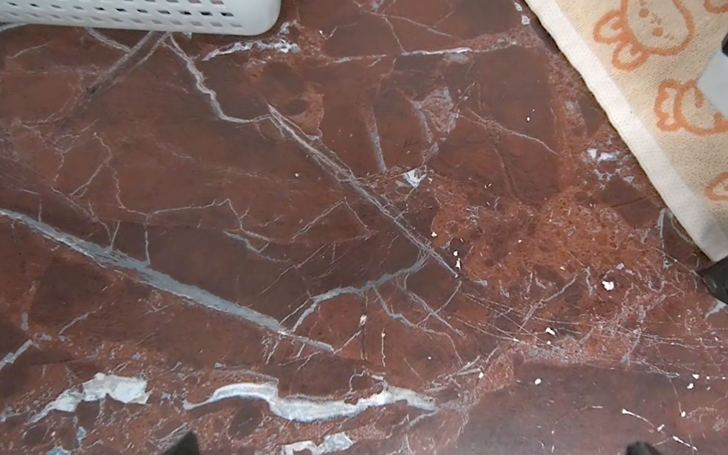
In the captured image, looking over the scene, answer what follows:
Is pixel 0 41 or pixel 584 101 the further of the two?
pixel 0 41

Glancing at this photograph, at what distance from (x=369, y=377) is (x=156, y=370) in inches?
4.26

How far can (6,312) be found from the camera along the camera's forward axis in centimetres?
24.3

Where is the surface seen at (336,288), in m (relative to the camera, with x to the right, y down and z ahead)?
(-0.014, 0.031, 0.237)

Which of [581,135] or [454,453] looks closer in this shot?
[454,453]

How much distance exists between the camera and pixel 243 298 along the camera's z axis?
239mm

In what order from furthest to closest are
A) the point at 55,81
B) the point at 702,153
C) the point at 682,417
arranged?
the point at 55,81, the point at 702,153, the point at 682,417

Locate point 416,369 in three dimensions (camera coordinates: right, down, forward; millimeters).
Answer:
(29, 70, 228)

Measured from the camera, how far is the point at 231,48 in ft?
0.870

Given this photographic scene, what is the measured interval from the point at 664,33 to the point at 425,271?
210mm

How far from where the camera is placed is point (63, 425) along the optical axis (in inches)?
9.13

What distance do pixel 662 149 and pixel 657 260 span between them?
0.063 meters

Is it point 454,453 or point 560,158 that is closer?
point 454,453

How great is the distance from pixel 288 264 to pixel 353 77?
0.359 ft

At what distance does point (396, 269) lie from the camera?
0.780ft

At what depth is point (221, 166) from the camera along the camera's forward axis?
0.253m

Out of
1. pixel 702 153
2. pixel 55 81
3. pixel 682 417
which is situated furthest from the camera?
pixel 55 81

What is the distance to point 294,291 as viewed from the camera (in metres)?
0.238

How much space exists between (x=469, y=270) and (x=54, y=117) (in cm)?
24.5

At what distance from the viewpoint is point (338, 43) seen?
0.263 meters

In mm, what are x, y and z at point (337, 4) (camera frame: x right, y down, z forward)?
(-15, -128, 268)

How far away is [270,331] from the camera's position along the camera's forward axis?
0.235m

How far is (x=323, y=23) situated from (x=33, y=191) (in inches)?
7.17
